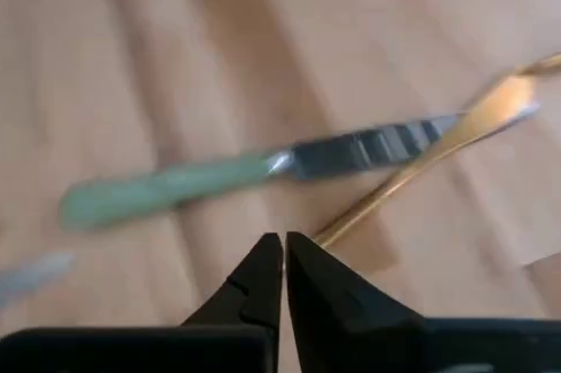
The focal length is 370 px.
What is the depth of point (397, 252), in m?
0.158
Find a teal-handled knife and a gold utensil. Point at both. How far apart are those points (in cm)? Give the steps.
Teal-handled knife: pixel (101, 201), depth ~ 17.9 cm
Gold utensil: pixel (504, 105), depth ~ 17.0 cm
Difference across the image ~ 19.5 cm
Depth difference = 17.9 - 17.0 = 0.9 cm
Total distance = sqrt(difference across the image**2 + depth difference**2) = sqrt(19.5**2 + 0.9**2) = 19.5 cm
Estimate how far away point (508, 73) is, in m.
0.174
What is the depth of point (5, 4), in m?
0.223
